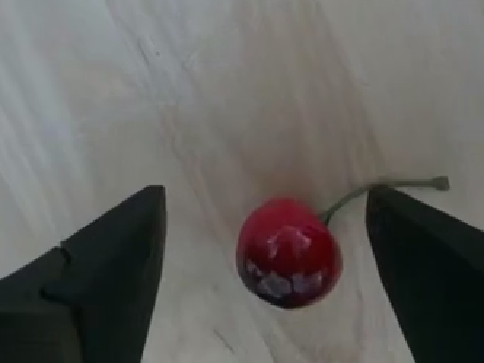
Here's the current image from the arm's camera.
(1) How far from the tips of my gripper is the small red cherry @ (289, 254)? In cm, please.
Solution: About 1.2 centimetres.
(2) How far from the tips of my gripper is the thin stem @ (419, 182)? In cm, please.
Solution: About 3.6 centimetres.
